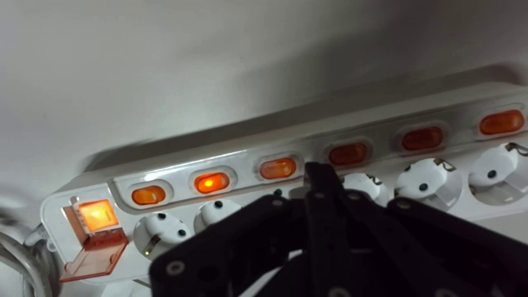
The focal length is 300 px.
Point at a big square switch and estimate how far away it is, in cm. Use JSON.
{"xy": [97, 215], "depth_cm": 19.9}
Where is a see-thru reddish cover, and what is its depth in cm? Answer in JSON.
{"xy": [97, 258], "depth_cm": 19.2}
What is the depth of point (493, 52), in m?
0.189
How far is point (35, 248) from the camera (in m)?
0.245
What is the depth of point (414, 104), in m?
0.184
